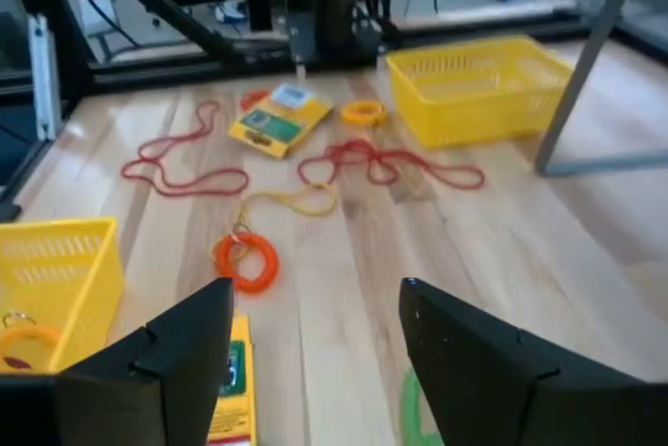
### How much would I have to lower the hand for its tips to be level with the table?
141 mm

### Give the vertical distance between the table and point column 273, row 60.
19 mm

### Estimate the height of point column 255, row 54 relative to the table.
23 mm

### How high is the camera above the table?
231 mm

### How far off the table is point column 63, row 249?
37 mm

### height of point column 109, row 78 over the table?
15 mm

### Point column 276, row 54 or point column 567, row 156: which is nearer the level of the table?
point column 567, row 156

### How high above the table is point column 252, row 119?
18 mm

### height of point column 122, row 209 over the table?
0 mm

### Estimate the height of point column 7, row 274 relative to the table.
21 mm

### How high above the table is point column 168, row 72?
15 mm

